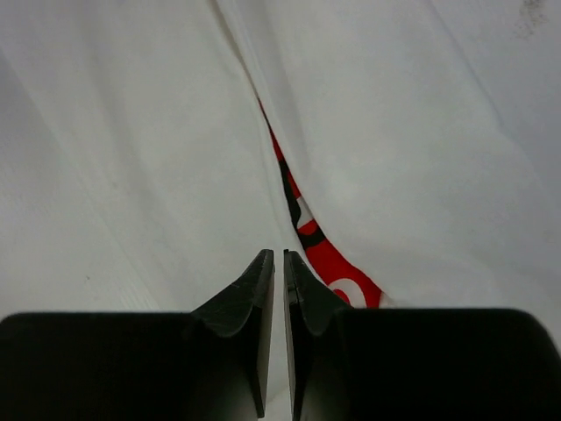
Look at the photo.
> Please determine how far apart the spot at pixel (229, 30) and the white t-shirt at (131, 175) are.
10.8 centimetres
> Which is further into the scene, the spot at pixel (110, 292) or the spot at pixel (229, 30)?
The spot at pixel (110, 292)
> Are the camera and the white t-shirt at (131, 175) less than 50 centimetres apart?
Yes
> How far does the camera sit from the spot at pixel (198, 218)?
22.2 centimetres
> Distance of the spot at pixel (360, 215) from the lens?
20.5 centimetres
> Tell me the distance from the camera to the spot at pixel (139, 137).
21.7 centimetres
